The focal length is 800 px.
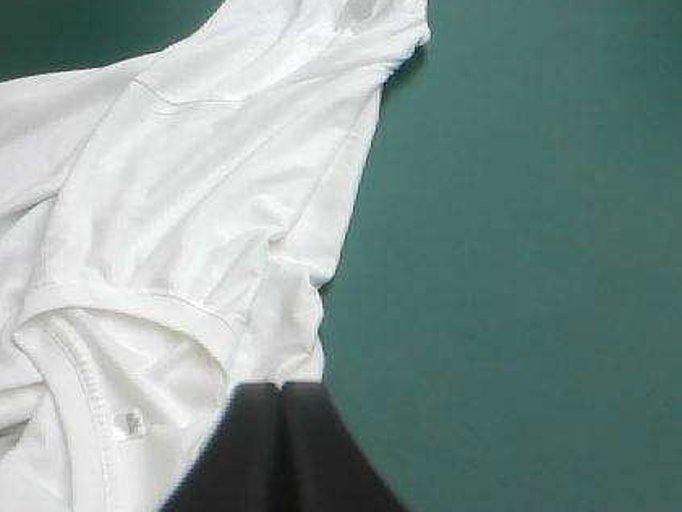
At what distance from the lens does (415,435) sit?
448mm

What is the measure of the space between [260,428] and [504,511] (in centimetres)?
36.0

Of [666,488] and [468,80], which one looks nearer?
[666,488]

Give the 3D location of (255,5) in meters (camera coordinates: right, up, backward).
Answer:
(-0.066, 0.194, -0.612)

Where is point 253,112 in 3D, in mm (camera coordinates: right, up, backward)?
(-61, 100, -549)

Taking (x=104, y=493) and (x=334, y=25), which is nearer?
(x=104, y=493)

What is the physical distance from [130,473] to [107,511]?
2.2cm

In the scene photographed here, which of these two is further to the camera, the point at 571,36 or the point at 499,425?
the point at 571,36

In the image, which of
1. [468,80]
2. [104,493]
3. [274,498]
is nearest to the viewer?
[274,498]

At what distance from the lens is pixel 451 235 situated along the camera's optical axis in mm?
517

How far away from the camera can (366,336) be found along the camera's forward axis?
478 millimetres

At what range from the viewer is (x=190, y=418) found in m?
0.438

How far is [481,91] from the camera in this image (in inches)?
22.87

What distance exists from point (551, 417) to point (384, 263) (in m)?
0.130

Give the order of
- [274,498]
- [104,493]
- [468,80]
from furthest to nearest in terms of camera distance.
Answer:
[468,80], [104,493], [274,498]

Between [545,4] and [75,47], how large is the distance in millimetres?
361

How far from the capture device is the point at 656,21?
24.60 inches

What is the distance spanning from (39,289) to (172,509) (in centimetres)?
40.2

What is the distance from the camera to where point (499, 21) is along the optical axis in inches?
24.33

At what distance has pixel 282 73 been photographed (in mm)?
575

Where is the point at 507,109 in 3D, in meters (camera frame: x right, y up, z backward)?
(0.117, 0.104, -0.573)

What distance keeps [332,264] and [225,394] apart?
0.108 m

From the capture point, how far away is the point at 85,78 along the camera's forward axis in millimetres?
558
